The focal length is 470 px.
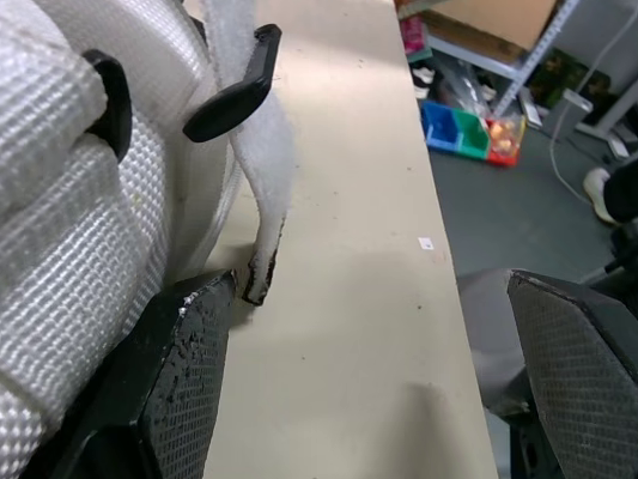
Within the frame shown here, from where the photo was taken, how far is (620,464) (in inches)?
2.43

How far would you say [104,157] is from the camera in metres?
0.062

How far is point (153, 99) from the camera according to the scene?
80mm

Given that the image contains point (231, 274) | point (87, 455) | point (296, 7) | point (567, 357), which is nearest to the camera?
point (87, 455)

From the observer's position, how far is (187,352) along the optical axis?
0.070 meters

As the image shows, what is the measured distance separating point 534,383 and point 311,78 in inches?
6.21

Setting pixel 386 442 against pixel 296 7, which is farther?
pixel 296 7

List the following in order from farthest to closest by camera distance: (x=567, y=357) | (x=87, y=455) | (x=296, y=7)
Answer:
(x=296, y=7), (x=567, y=357), (x=87, y=455)

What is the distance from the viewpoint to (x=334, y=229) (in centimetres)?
15.2

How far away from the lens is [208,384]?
81mm

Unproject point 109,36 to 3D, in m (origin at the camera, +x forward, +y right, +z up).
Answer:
(0.078, -0.034, 0.033)

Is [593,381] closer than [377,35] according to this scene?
Yes

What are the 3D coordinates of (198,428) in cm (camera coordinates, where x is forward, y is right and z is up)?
(7.4, -1.9, -3.0)

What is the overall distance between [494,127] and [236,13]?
1532mm

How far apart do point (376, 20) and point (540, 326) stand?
213 mm

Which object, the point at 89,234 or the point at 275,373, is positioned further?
the point at 275,373

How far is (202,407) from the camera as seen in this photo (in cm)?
7.7

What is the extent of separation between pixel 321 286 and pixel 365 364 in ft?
0.085

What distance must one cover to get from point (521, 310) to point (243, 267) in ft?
0.241

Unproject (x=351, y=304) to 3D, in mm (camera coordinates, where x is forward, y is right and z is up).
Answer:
(134, 9, -19)

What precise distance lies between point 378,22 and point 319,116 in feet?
0.319

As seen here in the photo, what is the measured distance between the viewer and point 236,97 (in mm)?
73

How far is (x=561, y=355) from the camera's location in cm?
7.8
